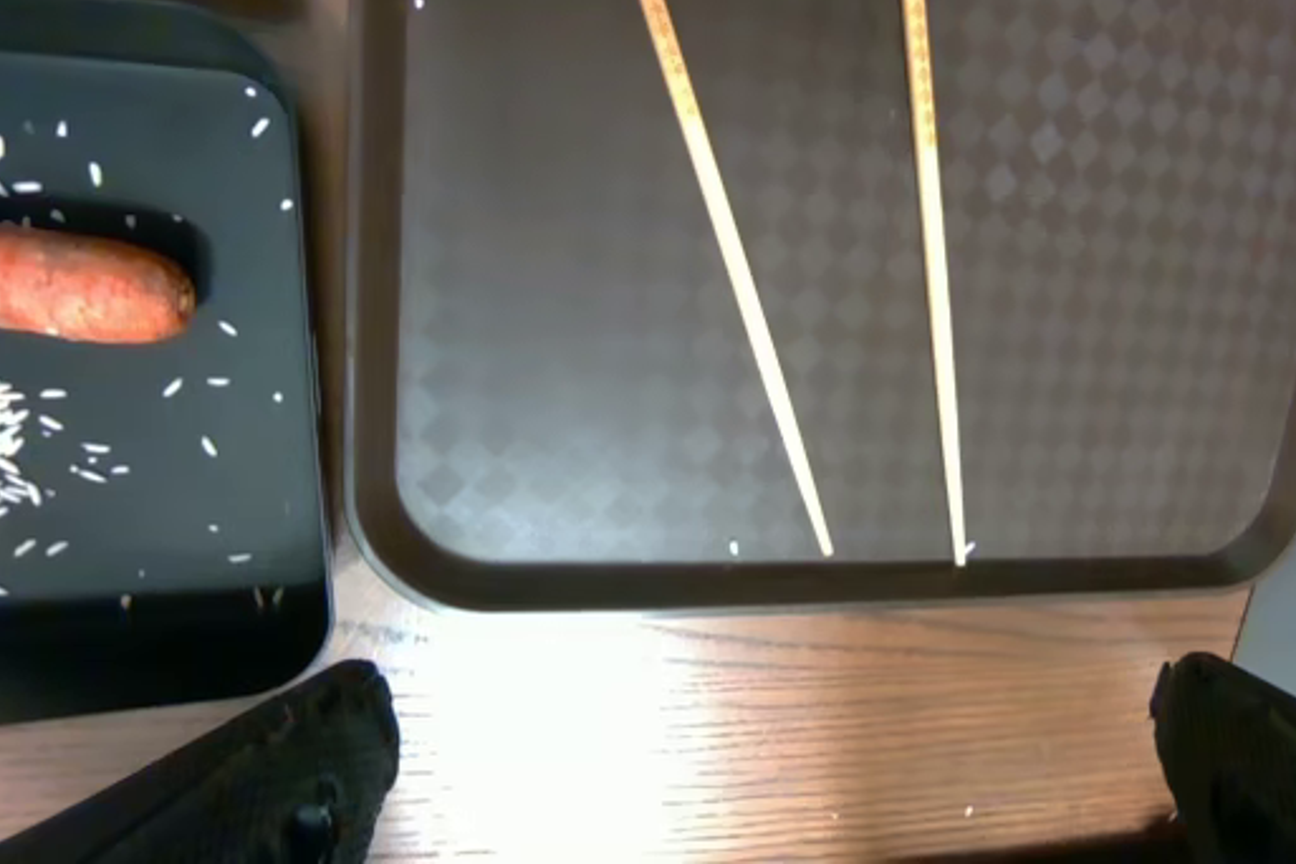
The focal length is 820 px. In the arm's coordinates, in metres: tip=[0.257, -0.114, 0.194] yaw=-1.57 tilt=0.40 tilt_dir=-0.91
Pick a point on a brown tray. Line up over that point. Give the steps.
Brown tray: at (1176, 92)
Spot straight below the gripper: (580, 388)
Error right in the picture ≈ 0.238 m
Error up in the picture ≈ 0.110 m
Picture right, in the arm's axes = (cos(yaw), sin(yaw)) = (cos(-1.57), sin(-1.57)) = (0.001, -1.000)
Picture up, in the arm's axes = (-sin(yaw), cos(yaw)) = (1.000, 0.001)
Move = error right × picture right + error up × picture up = 0.238 × (0.001, -1.000) + 0.110 × (1.000, 0.001) = (0.110, -0.238) m
Target = tip + move = (0.257, -0.114) + (0.110, -0.238) = (0.367, -0.352) m
Length of the move = √(0.110² + (-0.238)²) = 0.262 m
Lined up to begin with (within 0.02 m)? 0.262 ≥ 0.02, so no
